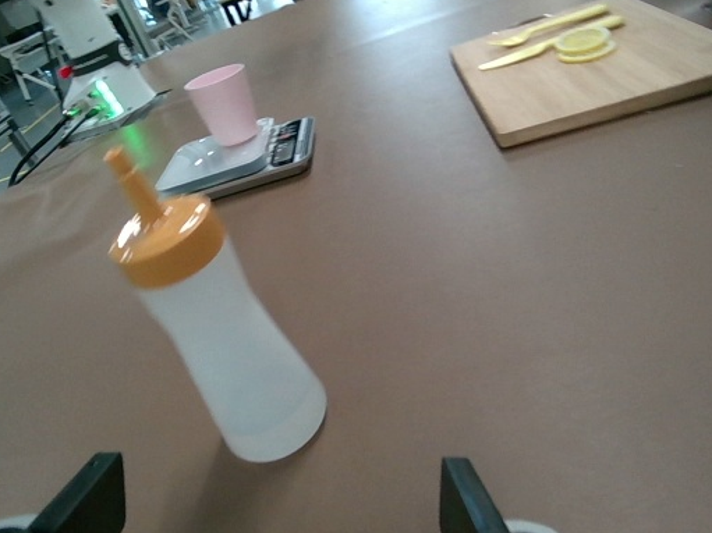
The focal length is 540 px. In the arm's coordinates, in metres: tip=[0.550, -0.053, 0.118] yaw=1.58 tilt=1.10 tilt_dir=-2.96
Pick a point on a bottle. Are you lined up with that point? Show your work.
Bottle: at (216, 345)
Spot straight below the gripper: below the picture
Offset right in the picture ≈ -0.055 m
Offset up in the picture ≈ 0.105 m
Picture right, in the arm's axes = (cos(yaw), sin(yaw)) = (cos(1.58), sin(1.58)) = (-0.009, 1.000)
Picture up, in the arm's axes = (-sin(yaw), cos(yaw)) = (-1.000, -0.009)
Move = offset right · picture right + offset up · picture up = -0.055 · (-0.009, 1.000) + 0.105 · (-1.000, -0.009) = (-0.105, -0.056) m
Goal = tip + move = (0.550, -0.053) + (-0.105, -0.056) = (0.445, -0.109) m
Distance to move = √((-0.105)² + (-0.056)²) = 0.119 m
Lined up (within 0.02 m)? 0.119 ≥ 0.02, so no
